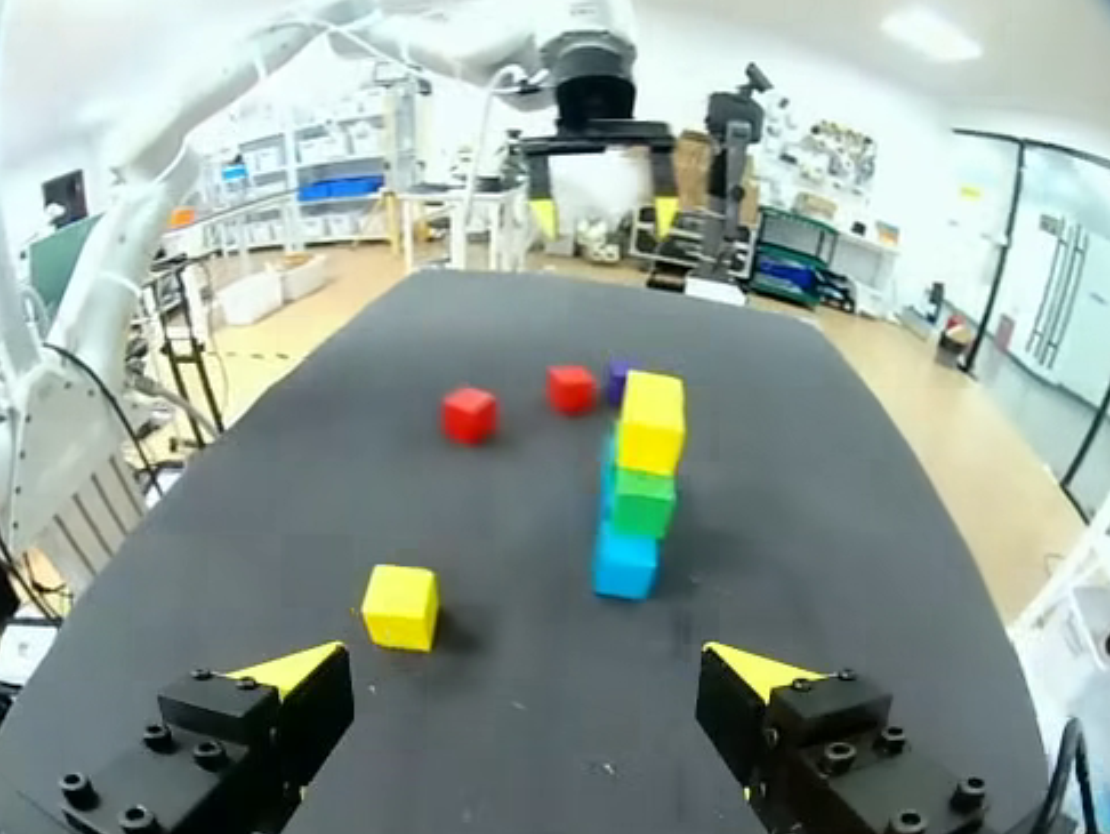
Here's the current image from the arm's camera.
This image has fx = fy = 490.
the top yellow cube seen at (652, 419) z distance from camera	24.5 cm.
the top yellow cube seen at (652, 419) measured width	3.2 cm.
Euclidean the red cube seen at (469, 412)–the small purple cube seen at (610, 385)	14.3 cm.
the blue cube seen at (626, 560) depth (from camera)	25.1 cm.
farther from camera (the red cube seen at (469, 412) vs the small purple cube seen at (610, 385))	The small purple cube.
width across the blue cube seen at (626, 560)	3.4 cm.
